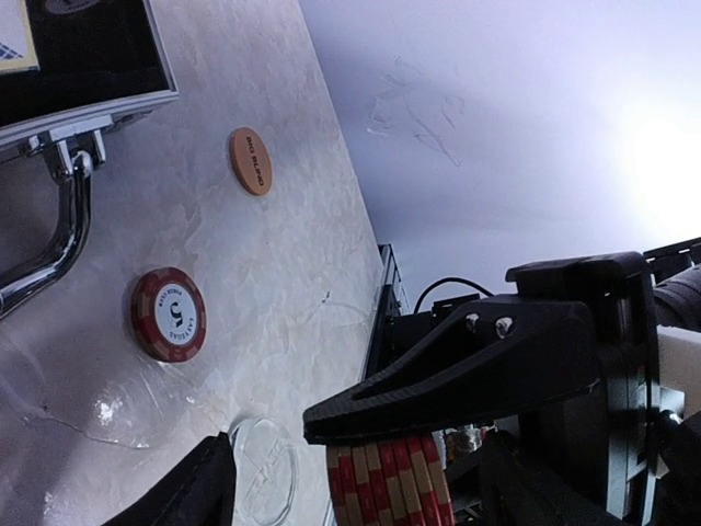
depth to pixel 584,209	58.2 centimetres
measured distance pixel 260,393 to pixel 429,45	51.7 centimetres
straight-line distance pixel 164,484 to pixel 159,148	15.0 centimetres
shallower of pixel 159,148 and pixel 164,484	pixel 164,484
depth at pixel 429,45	49.9 centimetres
